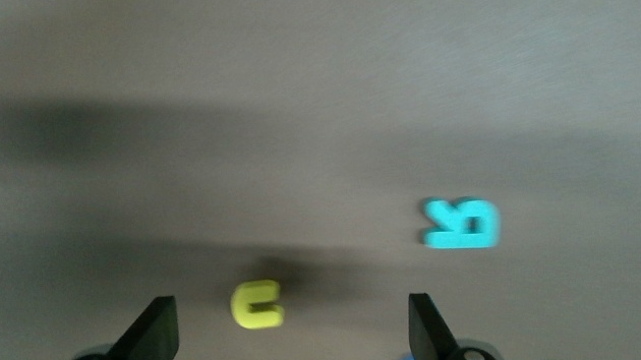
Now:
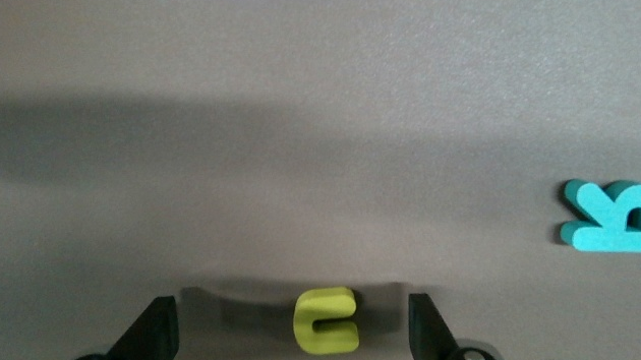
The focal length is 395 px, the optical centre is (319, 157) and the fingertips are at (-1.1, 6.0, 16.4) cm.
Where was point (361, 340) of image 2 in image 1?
[286, 317]
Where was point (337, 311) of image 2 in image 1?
[264, 297]
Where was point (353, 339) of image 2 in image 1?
[278, 317]
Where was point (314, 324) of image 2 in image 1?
[249, 306]
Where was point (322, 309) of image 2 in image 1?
[254, 295]
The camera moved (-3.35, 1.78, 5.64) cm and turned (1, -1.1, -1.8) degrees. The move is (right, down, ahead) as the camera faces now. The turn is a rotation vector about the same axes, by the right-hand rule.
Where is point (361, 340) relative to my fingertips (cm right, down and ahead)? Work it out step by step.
In image 1: (286, 317)
Lens distortion: small
Without the rotation = (286, 317) rotated by (-1, 1.1, 1.8) degrees = (288, 324)
Shift in x = 288 − 361 = -73 px
Pixels from centre = 288 − 319 = -31 px
Depth = (focal length × move right − pixels from centre × move ahead) / shift = (395 × (-3.35) − (-31) × 5.64) / (-73) = (-1323.25 − (-174.84)) / (-73) = -1148.41 / (-73) = 15.7 cm
Right of the camera = (x − centre x) × depth / focal length = (361 − 319) × 15.7 / 395 = 1.7 cm
Down from the camera = (y − centre y) × depth / focal length = (340 − 157) × 15.7 / 395 = 7.3 cm
From the fingertips = (right, down, depth) − fingertips = (1.7, 7.3, 15.7) − (-1.1, 6.0, 16.4) = (2.8, 1.3, -0.7) cm
Is that point where the fingertips would close? maybe
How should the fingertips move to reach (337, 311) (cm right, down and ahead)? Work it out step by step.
In image 1: (264, 297)
Lens distortion: small
Without the rotation = (264, 297) rotated by (-1, 1.1, 1.8) degrees = (267, 303)
Shift in x = 267 − 337 = -70 px
Pixels from centre = 267 − 319 = -52 px
Depth = (focal length × move right − pixels from centre × move ahead) / shift = (395 × (-3.35) − (-52) × 5.64) / (-70) = (-1323.25 − (-293.28)) / (-70) = -1029.97 / (-70) = 14.7 cm
Right of the camera = (x − centre x) × depth / focal length = (337 − 319) × 14.7 / 395 = 0.7 cm
Down from the camera = (y − centre y) × depth / focal length = (311 − 157) × 14.7 / 395 = 5.7 cm
From the fingertips = (right, down, depth) − fingertips = (0.7, 5.7, 14.7) − (-1.1, 6.0, 16.4) = (1.8, -0.3, -1.7) cm
Is that point where the fingertips would close? yes
